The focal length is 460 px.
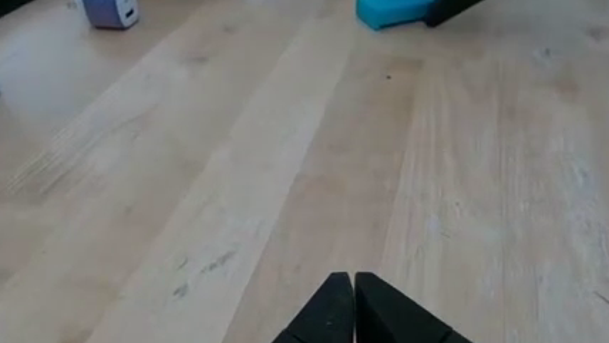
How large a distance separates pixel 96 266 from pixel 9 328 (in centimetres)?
3.5

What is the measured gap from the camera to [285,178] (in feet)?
0.712

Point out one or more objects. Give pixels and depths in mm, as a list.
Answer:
- block (396, 3): 338 mm

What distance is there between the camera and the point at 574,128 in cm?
24.0

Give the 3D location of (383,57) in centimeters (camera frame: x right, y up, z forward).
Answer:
(5.2, 7.4, 30.9)

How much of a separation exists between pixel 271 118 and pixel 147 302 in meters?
0.126

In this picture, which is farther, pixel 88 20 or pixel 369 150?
pixel 88 20

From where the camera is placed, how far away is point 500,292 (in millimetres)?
164

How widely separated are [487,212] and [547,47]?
177mm

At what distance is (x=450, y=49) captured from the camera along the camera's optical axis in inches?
12.39

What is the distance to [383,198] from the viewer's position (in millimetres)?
204

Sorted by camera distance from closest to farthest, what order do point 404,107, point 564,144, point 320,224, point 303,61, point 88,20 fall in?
point 320,224, point 564,144, point 404,107, point 303,61, point 88,20

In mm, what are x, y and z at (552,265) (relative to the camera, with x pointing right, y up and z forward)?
(95, -36, 172)

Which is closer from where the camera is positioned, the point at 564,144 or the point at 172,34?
the point at 564,144

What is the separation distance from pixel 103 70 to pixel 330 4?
0.601 ft

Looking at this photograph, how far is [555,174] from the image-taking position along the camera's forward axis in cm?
21.4

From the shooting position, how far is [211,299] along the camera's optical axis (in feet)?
0.542

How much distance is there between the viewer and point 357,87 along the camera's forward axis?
0.919 ft
